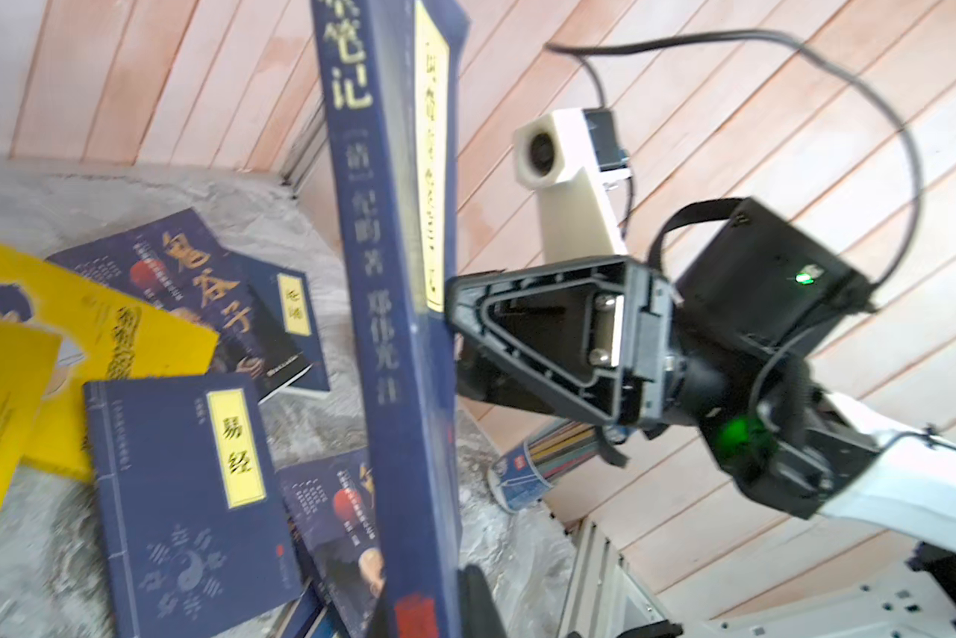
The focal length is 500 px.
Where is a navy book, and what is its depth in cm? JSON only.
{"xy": [189, 500], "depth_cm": 37.5}
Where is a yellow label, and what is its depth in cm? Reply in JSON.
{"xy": [245, 488], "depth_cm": 40.8}
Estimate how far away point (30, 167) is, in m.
0.495
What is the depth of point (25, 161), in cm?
49.9
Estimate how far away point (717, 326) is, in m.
0.254
